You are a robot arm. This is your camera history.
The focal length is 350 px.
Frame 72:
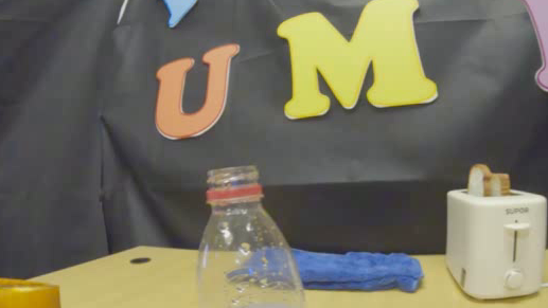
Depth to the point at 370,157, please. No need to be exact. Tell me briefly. About 65 centimetres from the camera.
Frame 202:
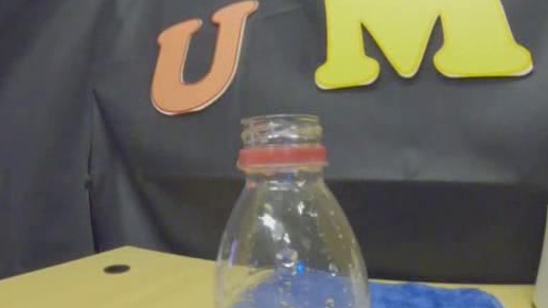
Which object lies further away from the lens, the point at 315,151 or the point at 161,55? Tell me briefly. That's the point at 161,55.
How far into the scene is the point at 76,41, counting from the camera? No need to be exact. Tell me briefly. 88 centimetres, roughly.
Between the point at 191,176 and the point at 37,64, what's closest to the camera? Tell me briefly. That would be the point at 191,176.
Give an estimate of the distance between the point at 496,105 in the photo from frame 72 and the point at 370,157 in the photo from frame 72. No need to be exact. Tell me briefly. 28 centimetres
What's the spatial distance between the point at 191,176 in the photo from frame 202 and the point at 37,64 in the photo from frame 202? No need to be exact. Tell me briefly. Close to 67 centimetres.
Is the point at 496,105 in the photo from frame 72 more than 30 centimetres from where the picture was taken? Yes
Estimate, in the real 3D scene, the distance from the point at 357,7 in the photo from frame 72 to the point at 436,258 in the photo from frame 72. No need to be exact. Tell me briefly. Looks like 64 centimetres.
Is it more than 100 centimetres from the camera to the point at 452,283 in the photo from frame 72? No
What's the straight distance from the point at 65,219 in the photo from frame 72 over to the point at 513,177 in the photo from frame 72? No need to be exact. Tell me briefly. About 123 centimetres.
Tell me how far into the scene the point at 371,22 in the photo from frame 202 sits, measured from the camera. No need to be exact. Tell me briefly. 49 centimetres from the camera.
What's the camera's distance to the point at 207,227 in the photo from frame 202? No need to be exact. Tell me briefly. That's 65 centimetres.
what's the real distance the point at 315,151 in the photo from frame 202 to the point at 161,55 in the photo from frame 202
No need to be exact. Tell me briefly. My estimate is 78 centimetres.
